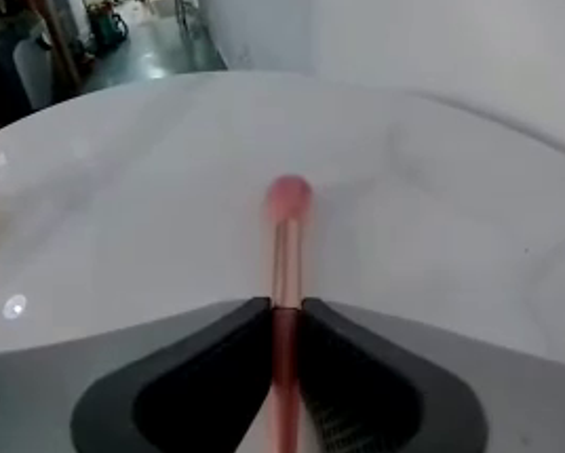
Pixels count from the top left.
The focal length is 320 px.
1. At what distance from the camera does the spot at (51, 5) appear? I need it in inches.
65.5
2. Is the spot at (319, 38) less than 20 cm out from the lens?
no
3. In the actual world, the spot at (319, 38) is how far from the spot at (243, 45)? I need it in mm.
880
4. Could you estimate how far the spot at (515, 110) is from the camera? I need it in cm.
20.3
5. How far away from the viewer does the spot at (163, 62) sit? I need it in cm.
241.1
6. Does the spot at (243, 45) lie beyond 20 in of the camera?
yes
